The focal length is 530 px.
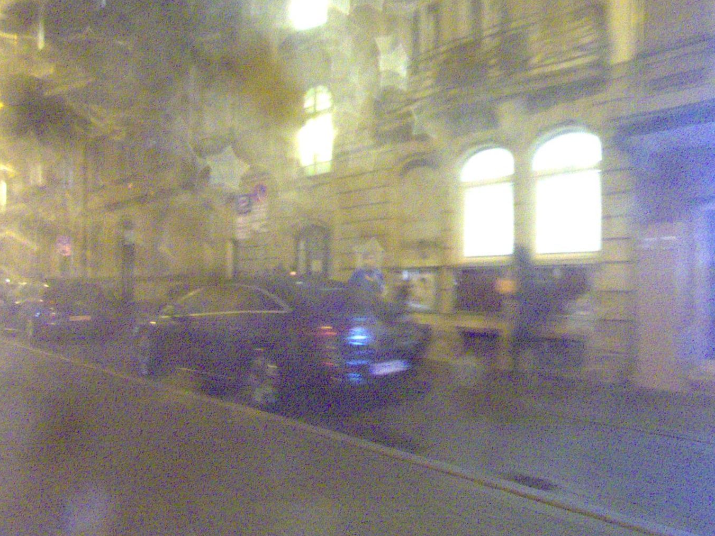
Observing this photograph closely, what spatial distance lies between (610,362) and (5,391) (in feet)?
27.2

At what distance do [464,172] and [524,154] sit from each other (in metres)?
1.34

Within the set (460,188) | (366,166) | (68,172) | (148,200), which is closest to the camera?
(460,188)

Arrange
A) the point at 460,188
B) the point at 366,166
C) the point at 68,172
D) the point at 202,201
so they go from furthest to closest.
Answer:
the point at 68,172
the point at 202,201
the point at 366,166
the point at 460,188

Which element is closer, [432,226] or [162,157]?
[432,226]

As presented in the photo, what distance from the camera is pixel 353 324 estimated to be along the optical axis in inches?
227

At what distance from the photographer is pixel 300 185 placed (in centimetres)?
1221

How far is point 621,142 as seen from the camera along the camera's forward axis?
6.96 meters

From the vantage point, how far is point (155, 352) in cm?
816

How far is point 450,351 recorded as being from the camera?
888 centimetres

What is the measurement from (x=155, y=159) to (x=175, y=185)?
203 centimetres

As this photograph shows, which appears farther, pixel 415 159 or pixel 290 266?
pixel 290 266

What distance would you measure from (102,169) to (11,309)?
27.0 ft

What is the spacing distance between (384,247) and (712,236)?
5536 millimetres

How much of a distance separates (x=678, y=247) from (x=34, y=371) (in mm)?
10135

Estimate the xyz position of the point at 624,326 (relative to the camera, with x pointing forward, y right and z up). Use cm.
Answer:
(681, 360, -76)

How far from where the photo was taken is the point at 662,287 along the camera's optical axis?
6.42 m

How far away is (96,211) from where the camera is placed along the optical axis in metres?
21.3

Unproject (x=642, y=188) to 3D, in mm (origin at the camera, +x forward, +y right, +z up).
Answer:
(6690, 3774, 1031)

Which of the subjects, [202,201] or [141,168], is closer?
[202,201]

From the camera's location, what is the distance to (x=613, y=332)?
22.5ft

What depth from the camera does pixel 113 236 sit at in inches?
801

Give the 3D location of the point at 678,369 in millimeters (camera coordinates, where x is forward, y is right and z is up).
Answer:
(6240, 3993, -1226)
